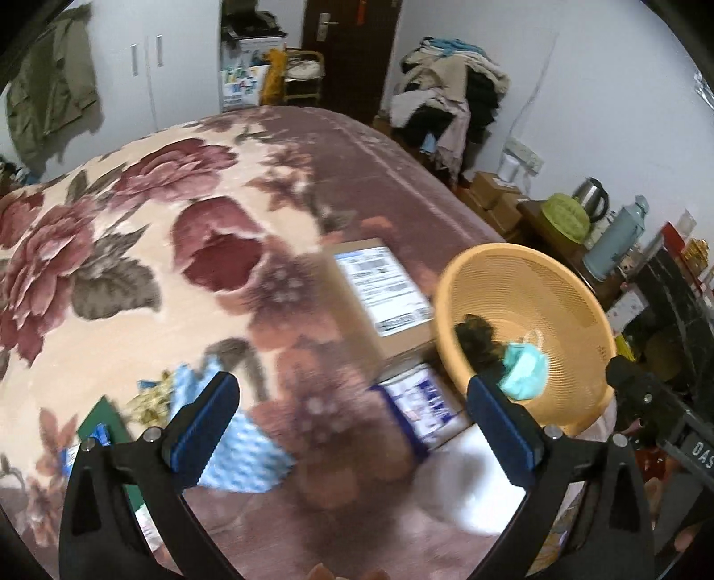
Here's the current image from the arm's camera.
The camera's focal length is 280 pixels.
Question: Now find how far the floral blanket seen at (x=133, y=275) is from point (x=462, y=267). Measure in cm. A rough figure will do.
Answer: 52cm.

Question: Looking at this photo, what's the depth of the orange basket (cm)? A rough figure will do.
Answer: 32cm.

Question: Where in the image do you see a teal face mask, and how far from the camera (in cm)?
Answer: (x=525, y=371), 31cm

Question: How much depth separates the blue wavy-patterned cloth seen at (x=249, y=450) from point (x=447, y=184) (cm)? A rough figure will do.
Answer: 124cm.

